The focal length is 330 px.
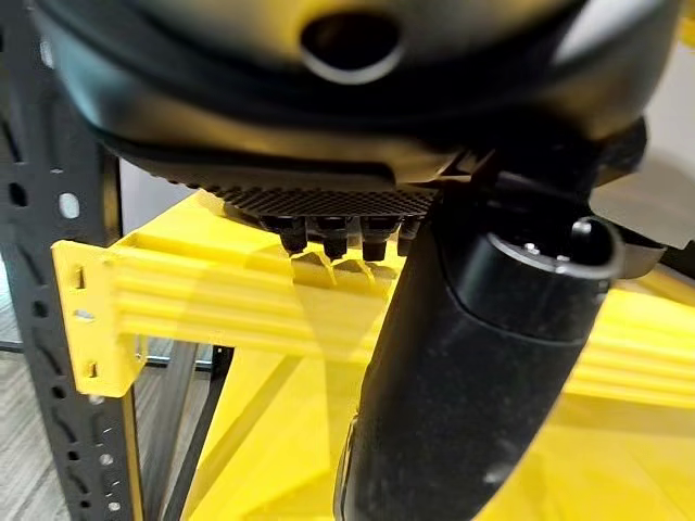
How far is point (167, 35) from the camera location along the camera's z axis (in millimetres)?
38

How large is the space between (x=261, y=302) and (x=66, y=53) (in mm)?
142

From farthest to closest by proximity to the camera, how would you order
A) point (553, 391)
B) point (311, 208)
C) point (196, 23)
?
point (311, 208) → point (553, 391) → point (196, 23)

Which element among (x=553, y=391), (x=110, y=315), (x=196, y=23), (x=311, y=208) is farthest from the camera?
(x=110, y=315)

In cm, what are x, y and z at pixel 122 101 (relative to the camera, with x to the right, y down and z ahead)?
(-3.3, -2.4, 4.4)

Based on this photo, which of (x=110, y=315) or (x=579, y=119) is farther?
(x=110, y=315)

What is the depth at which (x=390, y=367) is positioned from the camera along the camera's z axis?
70mm

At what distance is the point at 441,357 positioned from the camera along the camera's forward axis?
0.061m

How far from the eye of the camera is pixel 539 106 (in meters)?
0.047

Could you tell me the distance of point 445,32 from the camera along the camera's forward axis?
0.129 feet

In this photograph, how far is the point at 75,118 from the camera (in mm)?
137

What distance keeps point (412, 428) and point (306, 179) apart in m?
0.054

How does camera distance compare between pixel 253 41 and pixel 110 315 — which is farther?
pixel 110 315

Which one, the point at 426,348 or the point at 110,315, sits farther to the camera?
the point at 110,315

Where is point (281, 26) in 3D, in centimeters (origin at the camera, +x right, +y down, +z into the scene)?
(-0.9, -2.8, 3.7)

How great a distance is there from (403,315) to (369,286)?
0.353 ft

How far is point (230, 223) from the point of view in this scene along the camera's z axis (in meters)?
0.190

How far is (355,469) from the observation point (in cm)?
8.3

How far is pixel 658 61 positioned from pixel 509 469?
74 millimetres

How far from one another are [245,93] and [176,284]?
0.150m

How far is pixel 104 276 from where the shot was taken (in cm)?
16.0

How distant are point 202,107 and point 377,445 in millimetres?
73

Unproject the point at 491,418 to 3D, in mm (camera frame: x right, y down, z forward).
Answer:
(25, 28, 63)
